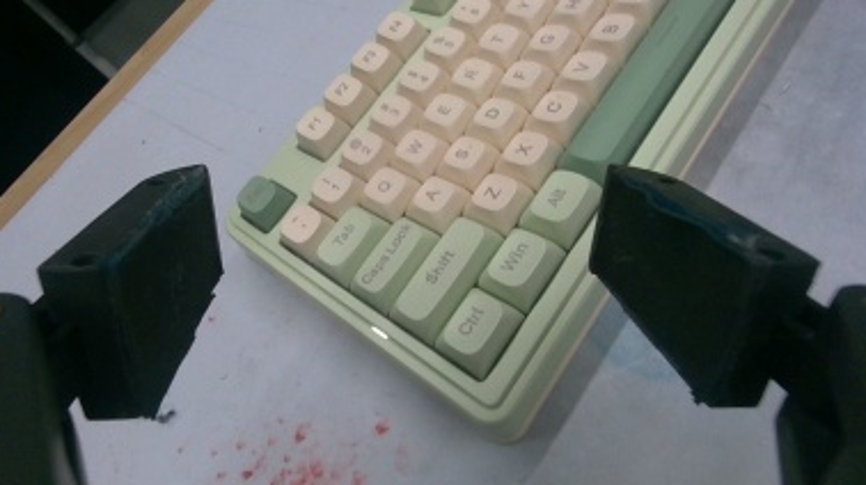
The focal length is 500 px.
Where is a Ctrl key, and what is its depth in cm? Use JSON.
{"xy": [486, 321], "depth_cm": 14.2}
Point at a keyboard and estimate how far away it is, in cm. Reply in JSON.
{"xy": [553, 62], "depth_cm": 18.1}
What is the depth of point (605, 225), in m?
0.10
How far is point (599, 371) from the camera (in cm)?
14.9
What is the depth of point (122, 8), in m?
1.48
